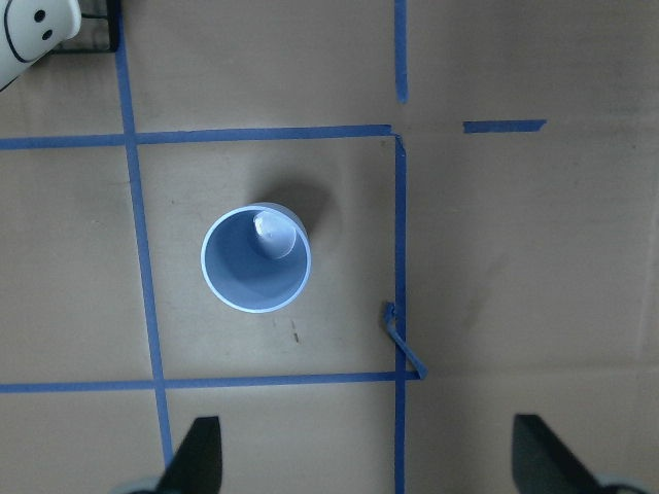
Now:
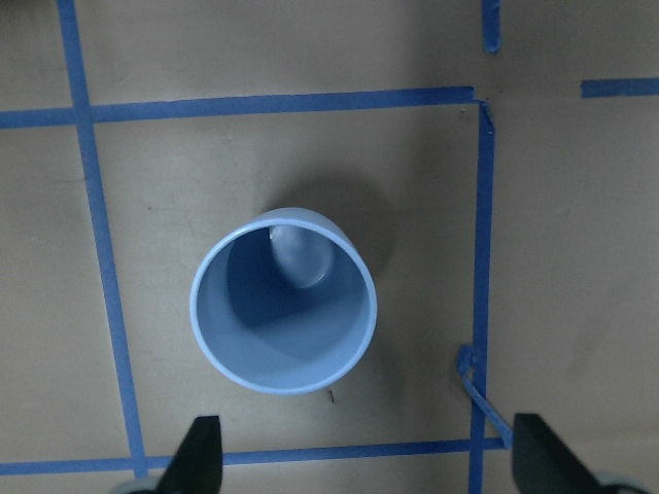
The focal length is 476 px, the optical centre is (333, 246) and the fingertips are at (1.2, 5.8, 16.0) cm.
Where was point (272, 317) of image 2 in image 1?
[254, 274]
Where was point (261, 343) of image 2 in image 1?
[245, 288]
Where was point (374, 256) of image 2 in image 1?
[326, 238]
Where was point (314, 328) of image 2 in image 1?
[279, 280]
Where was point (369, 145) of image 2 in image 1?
[321, 162]
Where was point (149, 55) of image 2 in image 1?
[176, 100]
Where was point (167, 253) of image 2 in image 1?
[183, 233]
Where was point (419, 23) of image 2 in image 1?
[354, 83]
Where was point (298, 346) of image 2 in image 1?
[268, 290]
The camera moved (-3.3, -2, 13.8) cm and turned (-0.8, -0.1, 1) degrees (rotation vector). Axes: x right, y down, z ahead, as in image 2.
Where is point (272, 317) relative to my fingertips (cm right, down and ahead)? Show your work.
In image 1: (254, 274)
Lens distortion: small
Without the rotation = (254, 274) rotated by (0.8, 0.1, -1) degrees = (255, 269)
Shift in y = 269 - 317 = -48 px
Pixels from centre = 269 - 246 = 23 px
Depth = (focal length * move down - pixels from centre * move ahead) / shift = (476 * (-2) - 23 * 13.8) / (-48) = (-952 - 317.4) / (-48) = -1269.4 / (-48) = 26.4 cm
Right of the camera = (x - centre x) * depth / focal length = (272 - 333) * 26.4 / 476 = -3.4 cm
Down from the camera = (y - centre y) * depth / focal length = (317 - 246) * 26.4 / 476 = 3.9 cm
Offset = (right, down, depth) - fingertips = (-3.4, 3.9, 26.4) - (1.2, 5.8, 16.0) = (-4.6, -1.9, 10.4) cm
Between the fingers? no
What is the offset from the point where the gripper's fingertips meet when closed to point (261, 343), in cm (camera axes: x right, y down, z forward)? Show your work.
In image 1: (245, 288)
Lens distortion: small
Without the rotation = (245, 288) rotated by (0.8, 0.1, -1) degrees = (247, 283)
Shift in y = 283 - 343 = -60 px
Pixels from centre = 283 - 246 = 37 px
Depth = (focal length * move down - pixels from centre * move ahead) / shift = (476 * (-2) - 37 * 13.8) / (-60) = (-952 - 510.6) / (-60) = -1462.6 / (-60) = 24.4 cm
Right of the camera = (x - centre x) * depth / focal length = (261 - 333) * 24.4 / 476 = -3.7 cm
Down from the camera = (y - centre y) * depth / focal length = (343 - 246) * 24.4 / 476 = 5.0 cm
Offset = (right, down, depth) - fingertips = (-3.7, 5.0, 24.4) - (1.2, 5.8, 16.0) = (-4.9, -0.8, 8.4) cm
Between the fingers? no
